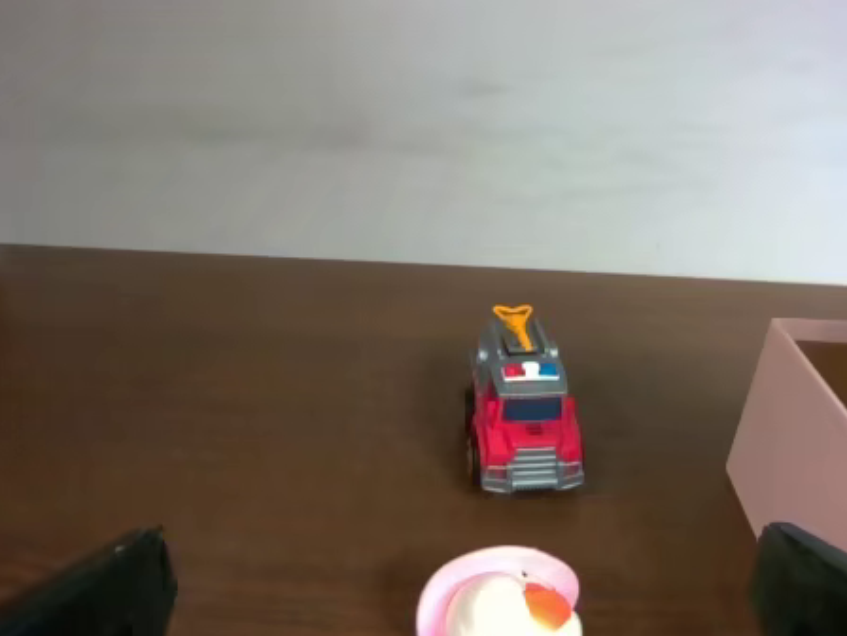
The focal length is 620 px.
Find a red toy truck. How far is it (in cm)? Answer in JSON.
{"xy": [522, 424], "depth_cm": 33.6}
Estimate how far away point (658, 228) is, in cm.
59.5
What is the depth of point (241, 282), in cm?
58.7
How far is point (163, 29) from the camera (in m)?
0.54
